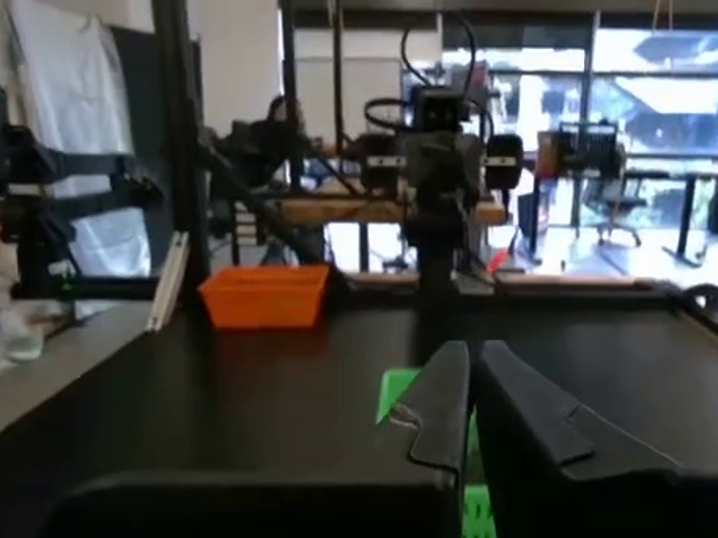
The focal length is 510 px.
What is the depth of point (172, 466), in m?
0.383
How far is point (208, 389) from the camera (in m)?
0.496
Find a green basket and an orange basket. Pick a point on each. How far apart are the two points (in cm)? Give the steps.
Green basket: at (481, 527), depth ≈ 32.7 cm
Orange basket: at (260, 298), depth ≈ 65.3 cm
Offset across the image ≈ 28.8 cm
Depth offset = 65.3 − 32.7 = 32.6 cm
Distance = √(offset across the image² + depth offset²) = √(28.8² + 32.6²) = 43.5 cm
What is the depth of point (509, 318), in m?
0.691
